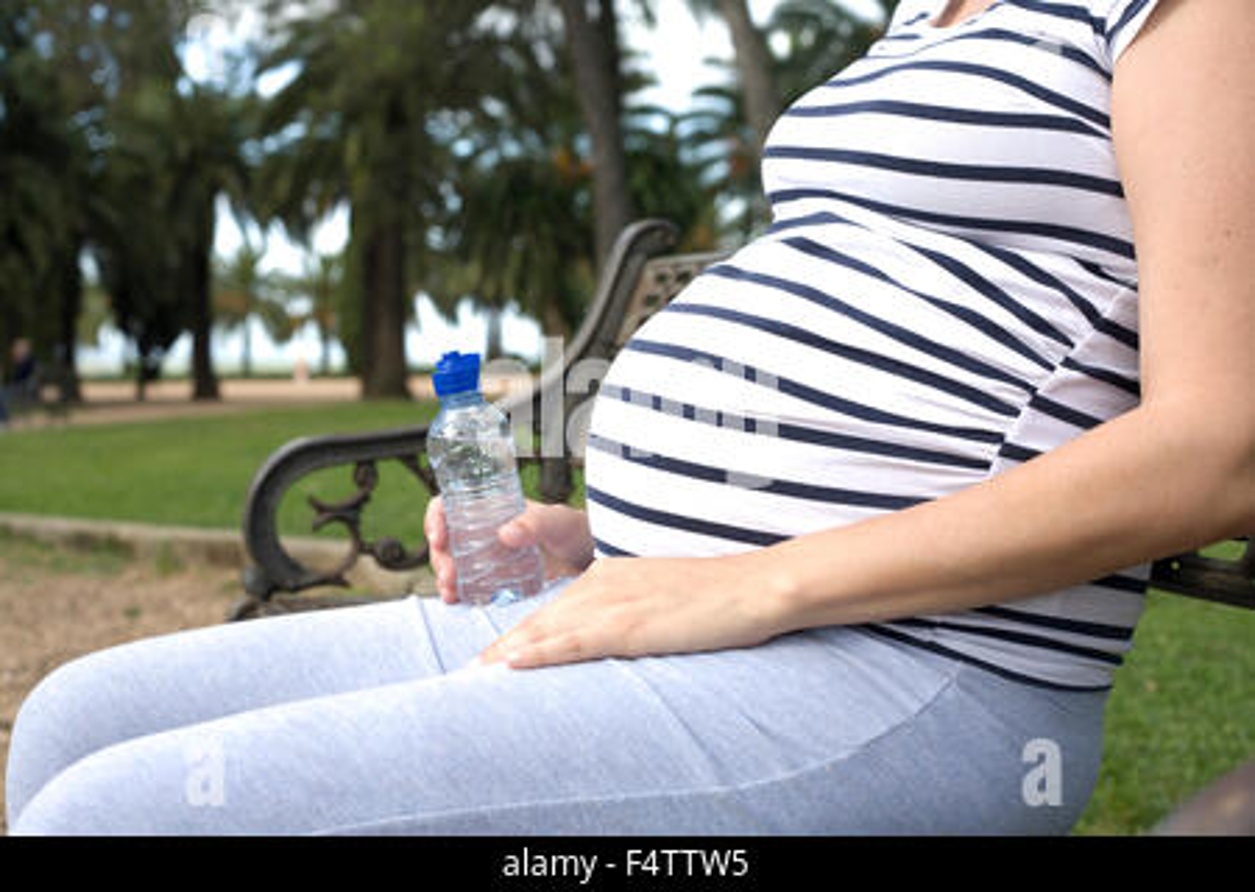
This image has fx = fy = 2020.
Operator: For this image, determine the depth of the plastic water bottle.
[a] 1.393 m
[b] 2.707 m
Robot: [a] 1.393 m
Operator: So how far is the plastic water bottle @ x=478, y=486 from the spot at x=807, y=400?
[a] 1.652 m
[b] 0.182 m
[c] 0.792 m
[d] 0.379 m
Robot: [d] 0.379 m
Operator: The spot at x=932, y=299 — depth?
[a] 0.653 m
[b] 1.066 m
Robot: [b] 1.066 m
Operator: What distance is there between the spot at x=991, y=394 and the spot at x=1186, y=475?
[a] 0.256 m
[b] 0.120 m
Robot: [b] 0.120 m
Operator: What's the z-distance of the spot at x=991, y=394 from the camera?
[a] 1.048 m
[b] 0.609 m
[c] 0.354 m
Robot: [a] 1.048 m
